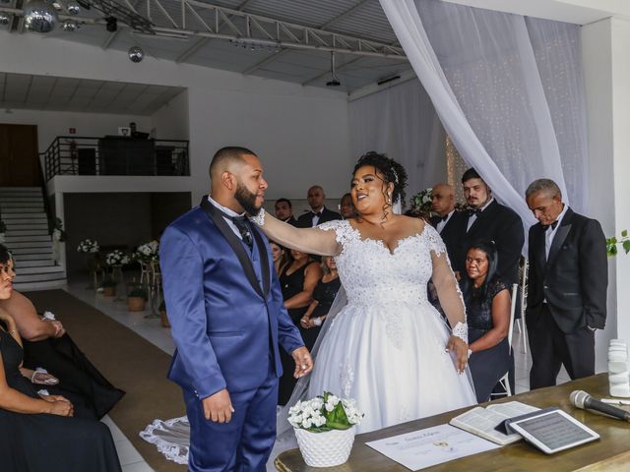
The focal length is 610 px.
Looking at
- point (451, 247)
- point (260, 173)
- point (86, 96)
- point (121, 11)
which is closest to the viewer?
point (260, 173)

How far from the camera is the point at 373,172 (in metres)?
2.78

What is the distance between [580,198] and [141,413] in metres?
3.74

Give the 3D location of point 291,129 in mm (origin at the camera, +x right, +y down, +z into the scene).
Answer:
(-618, -2854, 16188)

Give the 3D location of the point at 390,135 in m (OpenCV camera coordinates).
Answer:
(1.78, -2.38, 14.30)

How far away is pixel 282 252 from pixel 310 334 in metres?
0.93

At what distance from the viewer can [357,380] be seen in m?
2.72

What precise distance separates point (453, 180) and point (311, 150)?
5.10 m

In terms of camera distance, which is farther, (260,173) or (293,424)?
(260,173)

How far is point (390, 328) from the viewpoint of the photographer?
2730 millimetres

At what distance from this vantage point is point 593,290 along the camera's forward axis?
346 centimetres

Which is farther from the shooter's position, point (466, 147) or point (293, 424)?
point (466, 147)

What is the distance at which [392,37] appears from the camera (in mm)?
11797

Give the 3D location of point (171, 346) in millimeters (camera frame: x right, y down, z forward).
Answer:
(-1710, 1322, 7230)

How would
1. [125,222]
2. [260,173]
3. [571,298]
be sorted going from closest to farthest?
[260,173] < [571,298] < [125,222]

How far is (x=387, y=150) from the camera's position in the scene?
14438mm

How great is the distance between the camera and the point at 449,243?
4.61 metres

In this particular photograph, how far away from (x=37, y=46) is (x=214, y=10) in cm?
487

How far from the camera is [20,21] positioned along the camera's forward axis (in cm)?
1227

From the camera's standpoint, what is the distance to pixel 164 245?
2.24 meters

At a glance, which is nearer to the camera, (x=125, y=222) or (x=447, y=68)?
(x=447, y=68)

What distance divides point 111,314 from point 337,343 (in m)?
7.92

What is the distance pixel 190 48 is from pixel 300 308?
10554mm
